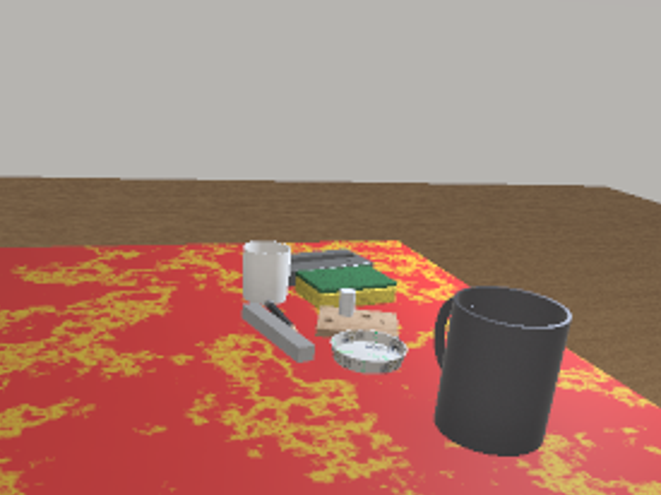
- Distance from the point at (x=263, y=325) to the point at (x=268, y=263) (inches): 3.7
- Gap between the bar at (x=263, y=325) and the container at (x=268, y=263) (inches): 1.3
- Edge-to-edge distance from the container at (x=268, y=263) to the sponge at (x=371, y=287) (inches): 0.6
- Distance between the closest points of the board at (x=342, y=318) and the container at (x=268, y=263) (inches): 1.9
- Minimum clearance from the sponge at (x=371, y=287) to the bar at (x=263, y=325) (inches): 2.9
